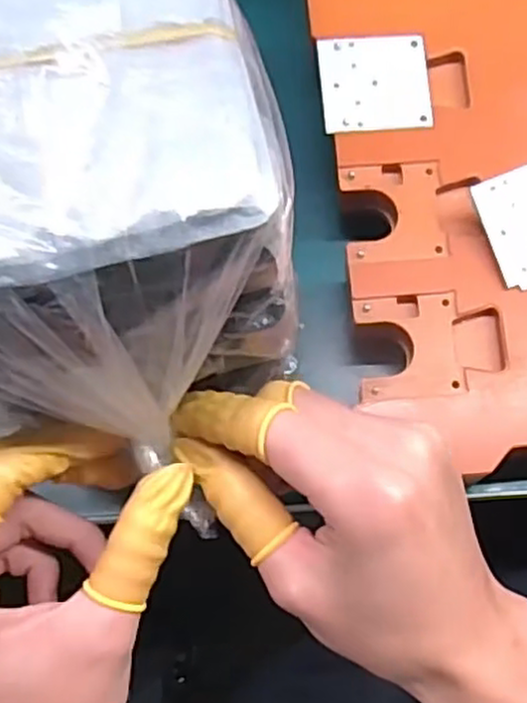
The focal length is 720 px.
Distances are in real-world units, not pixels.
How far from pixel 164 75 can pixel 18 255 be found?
0.051 metres

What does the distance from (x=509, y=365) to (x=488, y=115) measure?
0.375 feet

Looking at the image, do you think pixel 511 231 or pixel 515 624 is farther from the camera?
pixel 511 231

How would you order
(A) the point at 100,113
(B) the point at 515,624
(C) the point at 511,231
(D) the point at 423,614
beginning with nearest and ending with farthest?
(A) the point at 100,113
(D) the point at 423,614
(B) the point at 515,624
(C) the point at 511,231

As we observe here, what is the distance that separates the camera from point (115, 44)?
179 mm

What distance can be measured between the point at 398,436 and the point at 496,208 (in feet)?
0.451

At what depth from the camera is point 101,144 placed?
0.566 feet

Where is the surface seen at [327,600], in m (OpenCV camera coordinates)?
(0.020, 0.080, 0.218)

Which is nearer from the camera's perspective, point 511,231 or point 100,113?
point 100,113

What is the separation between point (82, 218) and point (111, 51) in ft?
0.125

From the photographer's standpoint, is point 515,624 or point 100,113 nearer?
point 100,113

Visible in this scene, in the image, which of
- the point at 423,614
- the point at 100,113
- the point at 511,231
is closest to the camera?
the point at 100,113

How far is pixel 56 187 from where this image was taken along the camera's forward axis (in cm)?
16.9

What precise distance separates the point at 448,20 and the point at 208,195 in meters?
0.232

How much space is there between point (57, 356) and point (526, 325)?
0.196 m

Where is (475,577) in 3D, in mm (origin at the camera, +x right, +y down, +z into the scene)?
(73, 78, 231)

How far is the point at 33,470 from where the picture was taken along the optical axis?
224mm

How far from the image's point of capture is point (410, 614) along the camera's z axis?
21.4 cm

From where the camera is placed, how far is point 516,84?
13.34 inches

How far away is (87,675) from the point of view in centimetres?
21.6

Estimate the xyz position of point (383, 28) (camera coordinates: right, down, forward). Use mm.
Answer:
(56, -139, 351)

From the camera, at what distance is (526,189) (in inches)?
12.17

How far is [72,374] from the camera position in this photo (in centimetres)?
20.1
